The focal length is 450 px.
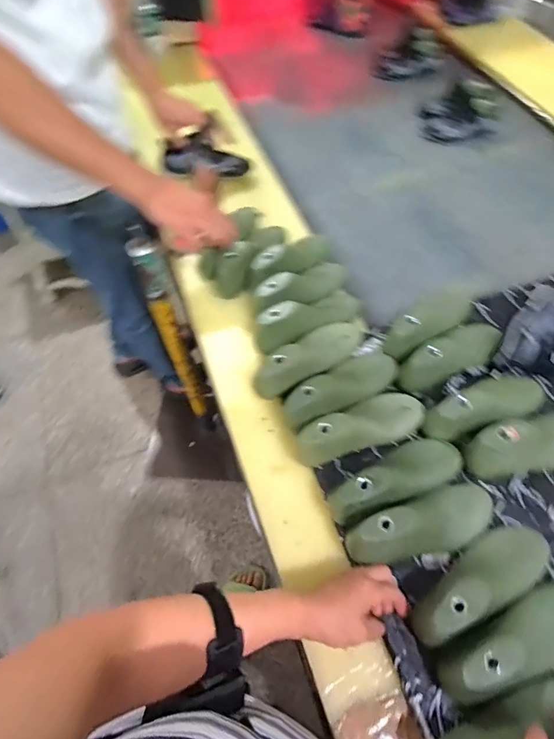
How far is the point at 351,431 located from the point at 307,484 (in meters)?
0.094

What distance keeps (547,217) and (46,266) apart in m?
1.554

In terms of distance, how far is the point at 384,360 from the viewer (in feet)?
2.221

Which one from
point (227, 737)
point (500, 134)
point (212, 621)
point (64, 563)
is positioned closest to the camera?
point (227, 737)

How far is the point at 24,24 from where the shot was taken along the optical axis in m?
0.658

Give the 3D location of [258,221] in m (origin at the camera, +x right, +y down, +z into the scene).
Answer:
(-0.034, -0.289, 0.877)

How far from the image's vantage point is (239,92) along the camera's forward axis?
150.6 centimetres

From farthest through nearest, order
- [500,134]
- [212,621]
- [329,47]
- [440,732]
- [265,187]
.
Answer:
[329,47], [500,134], [265,187], [440,732], [212,621]

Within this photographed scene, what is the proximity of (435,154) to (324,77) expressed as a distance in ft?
2.685

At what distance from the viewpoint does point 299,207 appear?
987 millimetres

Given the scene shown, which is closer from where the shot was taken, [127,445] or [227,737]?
[227,737]

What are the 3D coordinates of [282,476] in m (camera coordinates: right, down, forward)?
(0.009, 0.142, 0.617)

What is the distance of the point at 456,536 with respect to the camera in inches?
21.21

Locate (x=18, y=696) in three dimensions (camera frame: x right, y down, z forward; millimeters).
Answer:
(-128, 162, 241)

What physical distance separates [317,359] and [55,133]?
1.522 ft

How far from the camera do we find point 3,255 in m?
1.728

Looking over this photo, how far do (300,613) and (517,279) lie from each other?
770 millimetres

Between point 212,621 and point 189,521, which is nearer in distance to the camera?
point 212,621

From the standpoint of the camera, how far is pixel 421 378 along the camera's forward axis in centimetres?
64.7

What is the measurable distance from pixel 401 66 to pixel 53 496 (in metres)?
1.602

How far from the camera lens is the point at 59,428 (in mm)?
1429

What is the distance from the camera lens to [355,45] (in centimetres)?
156.1

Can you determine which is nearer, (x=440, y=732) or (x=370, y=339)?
(x=440, y=732)
